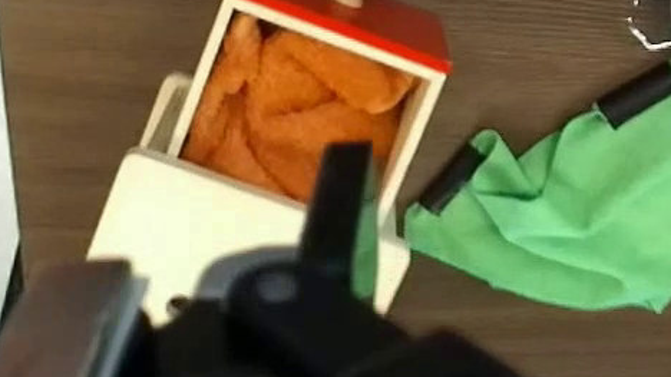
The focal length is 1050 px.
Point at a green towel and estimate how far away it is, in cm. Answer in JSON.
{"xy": [579, 224], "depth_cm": 62.6}
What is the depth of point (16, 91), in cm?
62.0
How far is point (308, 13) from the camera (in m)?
0.50
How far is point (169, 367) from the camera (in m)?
0.11
